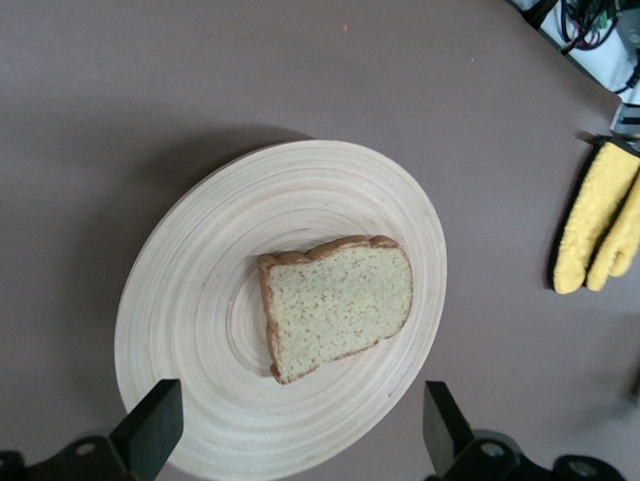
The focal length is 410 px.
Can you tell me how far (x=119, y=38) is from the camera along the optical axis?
255mm

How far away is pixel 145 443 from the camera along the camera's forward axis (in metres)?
0.12

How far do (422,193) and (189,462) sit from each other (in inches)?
11.74

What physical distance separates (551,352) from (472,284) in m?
0.29

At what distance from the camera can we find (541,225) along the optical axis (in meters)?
0.56

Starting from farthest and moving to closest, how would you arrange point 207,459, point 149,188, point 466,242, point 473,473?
point 466,242 > point 207,459 > point 149,188 > point 473,473

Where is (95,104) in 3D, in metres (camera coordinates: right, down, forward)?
(-0.139, -0.085, 0.257)

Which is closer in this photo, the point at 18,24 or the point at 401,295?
the point at 18,24

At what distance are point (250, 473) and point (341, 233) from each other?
22.8 cm

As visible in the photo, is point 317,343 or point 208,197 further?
point 317,343

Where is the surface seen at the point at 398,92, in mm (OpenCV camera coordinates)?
(72, -135, 375)

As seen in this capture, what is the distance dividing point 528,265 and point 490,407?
229mm

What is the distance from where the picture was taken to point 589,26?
0.49m

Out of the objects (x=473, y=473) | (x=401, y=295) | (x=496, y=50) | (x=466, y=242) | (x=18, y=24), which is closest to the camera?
(x=473, y=473)

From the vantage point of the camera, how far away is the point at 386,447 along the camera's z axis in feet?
1.67

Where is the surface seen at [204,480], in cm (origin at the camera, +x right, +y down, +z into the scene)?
(-11.0, 22.8, 38.3)

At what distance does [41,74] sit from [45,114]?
22 mm

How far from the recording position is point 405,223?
1.240ft

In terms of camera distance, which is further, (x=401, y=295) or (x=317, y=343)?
(x=401, y=295)

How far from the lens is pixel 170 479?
363 mm

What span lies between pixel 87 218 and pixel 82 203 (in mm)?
10

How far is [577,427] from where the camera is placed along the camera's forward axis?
0.84 meters

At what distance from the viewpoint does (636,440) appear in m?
1.09
